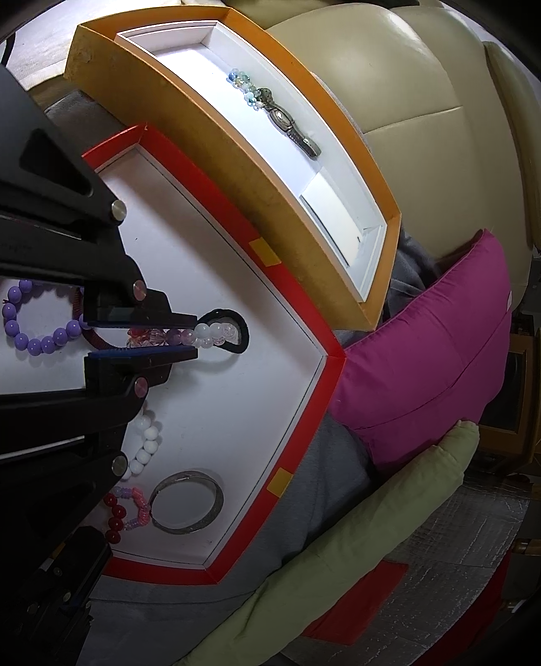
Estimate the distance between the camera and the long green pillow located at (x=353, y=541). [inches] 9.8
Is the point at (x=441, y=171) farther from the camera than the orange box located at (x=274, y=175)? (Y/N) Y.
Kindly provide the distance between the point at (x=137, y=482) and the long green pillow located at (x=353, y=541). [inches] 12.2
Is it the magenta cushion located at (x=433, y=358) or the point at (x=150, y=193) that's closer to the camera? point at (x=150, y=193)
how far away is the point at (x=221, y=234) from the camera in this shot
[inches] 7.0
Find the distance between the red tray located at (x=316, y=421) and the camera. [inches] 8.6
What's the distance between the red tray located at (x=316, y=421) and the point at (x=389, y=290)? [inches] 9.3
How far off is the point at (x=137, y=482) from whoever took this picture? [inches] 5.5
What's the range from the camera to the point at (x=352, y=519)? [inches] 10.9
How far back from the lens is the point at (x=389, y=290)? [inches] 13.4
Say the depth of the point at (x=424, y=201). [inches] 11.1
